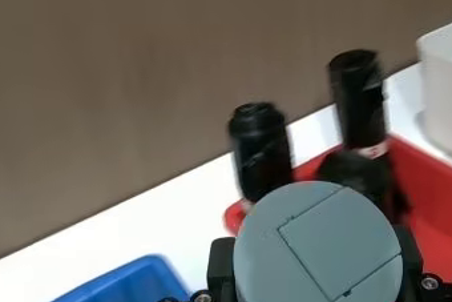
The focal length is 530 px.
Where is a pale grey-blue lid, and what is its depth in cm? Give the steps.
Position in the image: (319, 268)
Endpoints: (236, 275), (402, 265)
Apparent size = √((402 - 236)² + (275 - 265)²) = 166 px
True size ≈ 4.9 cm
Distance from the camera = focal length × true size / apparent size = 530 × 4.9 / 166 = 15.6 cm
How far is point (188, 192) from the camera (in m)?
0.54
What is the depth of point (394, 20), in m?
0.70
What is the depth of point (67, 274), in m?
0.45
